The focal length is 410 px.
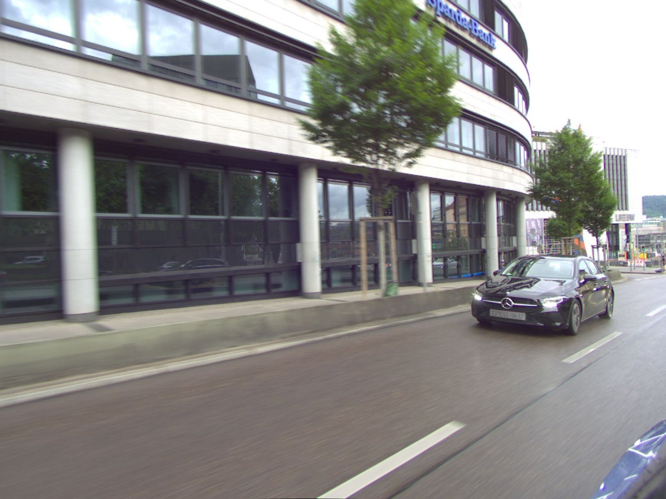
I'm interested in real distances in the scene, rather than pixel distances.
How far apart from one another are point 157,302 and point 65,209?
3.44 metres

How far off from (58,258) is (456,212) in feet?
65.1

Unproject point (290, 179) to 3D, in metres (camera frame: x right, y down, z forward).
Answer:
(-1.60, -2.53, 15.43)

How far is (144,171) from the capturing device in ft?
46.5

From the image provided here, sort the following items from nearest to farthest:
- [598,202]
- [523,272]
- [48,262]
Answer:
[523,272] < [48,262] < [598,202]

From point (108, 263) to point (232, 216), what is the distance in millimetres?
3991

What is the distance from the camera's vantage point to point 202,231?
1247cm

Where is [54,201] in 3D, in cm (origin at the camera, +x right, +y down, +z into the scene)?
(-690, -113, 984)

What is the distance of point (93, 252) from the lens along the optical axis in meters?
9.68

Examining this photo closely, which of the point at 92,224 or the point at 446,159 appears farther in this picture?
the point at 446,159

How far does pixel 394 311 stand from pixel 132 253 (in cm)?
721

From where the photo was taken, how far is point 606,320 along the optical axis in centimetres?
905

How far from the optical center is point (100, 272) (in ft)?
34.1

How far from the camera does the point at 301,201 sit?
1464 centimetres

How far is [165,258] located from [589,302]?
10344 millimetres

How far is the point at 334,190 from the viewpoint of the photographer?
22.8m

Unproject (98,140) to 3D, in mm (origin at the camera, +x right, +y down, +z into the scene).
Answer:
(-6071, -2721, 10320)

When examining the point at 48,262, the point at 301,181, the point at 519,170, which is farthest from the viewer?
the point at 519,170

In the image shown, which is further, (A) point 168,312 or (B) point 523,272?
(A) point 168,312

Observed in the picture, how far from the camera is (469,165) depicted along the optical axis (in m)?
21.8

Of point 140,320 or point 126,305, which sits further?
point 126,305

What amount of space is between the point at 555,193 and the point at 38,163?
2104cm

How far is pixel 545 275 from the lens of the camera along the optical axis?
8.42m
